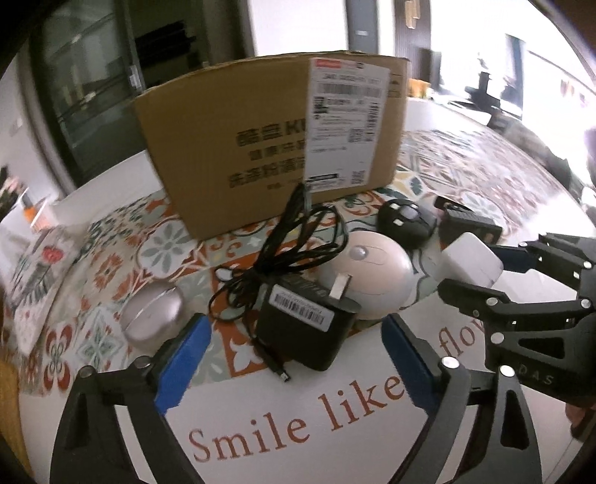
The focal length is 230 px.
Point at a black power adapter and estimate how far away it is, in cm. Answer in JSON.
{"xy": [305, 321], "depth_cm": 11.9}
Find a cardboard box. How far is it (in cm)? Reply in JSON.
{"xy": [205, 123], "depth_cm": 13.5}
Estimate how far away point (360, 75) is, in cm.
13.7
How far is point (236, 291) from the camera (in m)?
0.166
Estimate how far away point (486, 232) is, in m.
0.167
